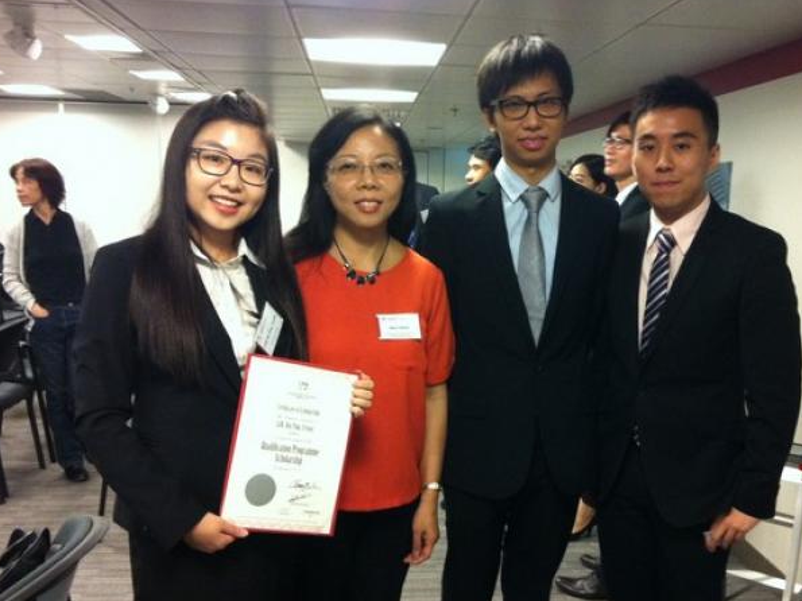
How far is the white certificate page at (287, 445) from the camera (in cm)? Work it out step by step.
Opposite edges: (303, 363), (272, 533)
Physical size ≈ 32.6 cm
Size in the image = √((303 - 272)² + (533 - 363)²) = 173 px
Focal length ≈ 730 px
Depth = focal length × physical size / size in the image = 730 × 32.6 / 173 = 137.6 cm
